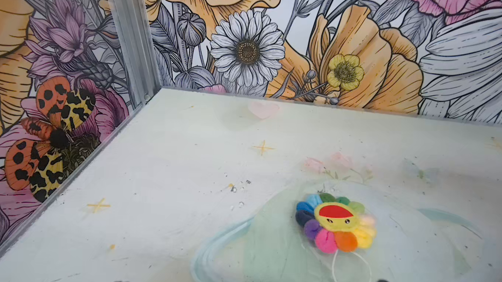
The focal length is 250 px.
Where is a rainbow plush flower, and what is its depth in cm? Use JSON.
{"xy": [332, 219], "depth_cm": 22.5}
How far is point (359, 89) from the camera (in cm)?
43.1
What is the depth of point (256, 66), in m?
0.441
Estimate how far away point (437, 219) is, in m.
0.253
